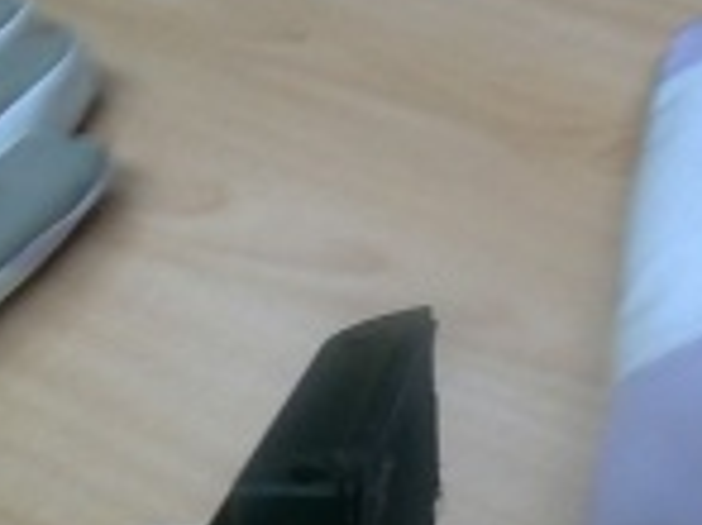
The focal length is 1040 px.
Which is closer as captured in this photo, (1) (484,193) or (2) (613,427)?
(2) (613,427)

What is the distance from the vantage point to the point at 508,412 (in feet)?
0.772

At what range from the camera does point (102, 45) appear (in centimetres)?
33.9

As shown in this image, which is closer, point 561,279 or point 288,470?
point 288,470

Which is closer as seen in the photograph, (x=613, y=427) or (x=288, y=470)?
(x=288, y=470)

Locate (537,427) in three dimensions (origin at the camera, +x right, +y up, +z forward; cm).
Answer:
(4.3, -3.8, 23.2)

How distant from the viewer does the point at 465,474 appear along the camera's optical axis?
0.748 ft

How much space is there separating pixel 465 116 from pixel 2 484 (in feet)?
0.493

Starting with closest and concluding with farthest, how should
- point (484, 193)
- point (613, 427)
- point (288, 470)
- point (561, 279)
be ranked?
point (288, 470), point (613, 427), point (561, 279), point (484, 193)

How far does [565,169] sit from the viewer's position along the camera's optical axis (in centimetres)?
27.8

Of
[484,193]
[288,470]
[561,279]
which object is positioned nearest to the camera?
[288,470]

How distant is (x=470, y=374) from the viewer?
24.4cm

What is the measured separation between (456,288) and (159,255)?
7.8cm

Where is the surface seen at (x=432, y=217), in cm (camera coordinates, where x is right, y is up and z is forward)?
(2.2, 1.2, 27.5)

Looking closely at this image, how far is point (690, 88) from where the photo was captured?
0.816ft

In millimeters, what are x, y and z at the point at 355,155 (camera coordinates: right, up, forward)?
(3, 29, 293)

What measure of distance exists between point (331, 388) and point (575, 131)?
21.4 cm

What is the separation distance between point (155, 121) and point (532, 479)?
156 millimetres

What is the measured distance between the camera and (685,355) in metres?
0.197

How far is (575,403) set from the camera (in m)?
0.234

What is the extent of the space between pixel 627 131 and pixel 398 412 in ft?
0.712

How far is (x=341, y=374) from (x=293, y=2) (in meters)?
0.265

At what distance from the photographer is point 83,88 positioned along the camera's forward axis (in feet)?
1.005
